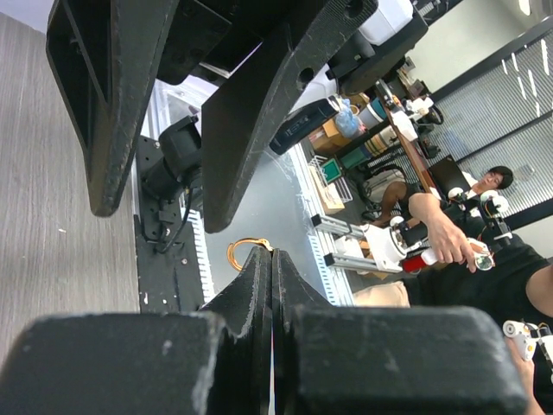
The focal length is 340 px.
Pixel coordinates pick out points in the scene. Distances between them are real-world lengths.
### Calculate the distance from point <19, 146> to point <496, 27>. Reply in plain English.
The distance is about 443.7 cm.

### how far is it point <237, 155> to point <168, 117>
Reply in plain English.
Around 58.5 cm.

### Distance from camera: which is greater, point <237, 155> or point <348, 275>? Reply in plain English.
Point <348, 275> is the farther one.

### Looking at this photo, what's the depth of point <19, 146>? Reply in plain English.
The depth is 43.2 cm.

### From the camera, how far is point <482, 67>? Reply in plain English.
Depth: 342.8 cm.

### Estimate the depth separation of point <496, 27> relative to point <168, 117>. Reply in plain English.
I'd say 283.1 cm.

